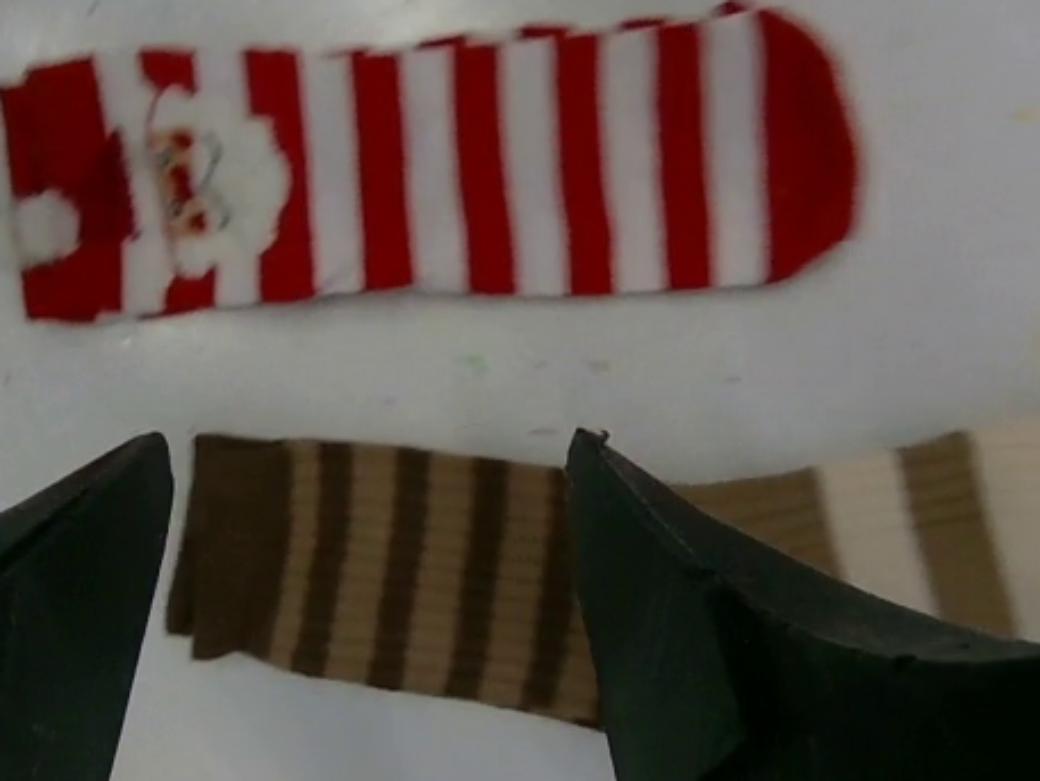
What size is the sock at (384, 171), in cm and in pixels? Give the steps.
Actual size ≈ 25.5 cm
Edge pixels: (17, 200), (852, 135)
Apparent size = √((852 - 17)² + (200 - 135)²) = 838 px
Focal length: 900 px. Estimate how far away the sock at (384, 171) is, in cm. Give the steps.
Depth = focal length · actual size / apparent size = 900 · 25.5 / 838 = 27.4 cm
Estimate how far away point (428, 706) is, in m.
0.293
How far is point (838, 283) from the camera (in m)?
0.279
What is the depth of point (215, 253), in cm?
28.2
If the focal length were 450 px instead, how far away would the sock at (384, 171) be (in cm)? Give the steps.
Depth = focal length · actual size / apparent size = 450 · 25.5 / 838 = 13.7 cm
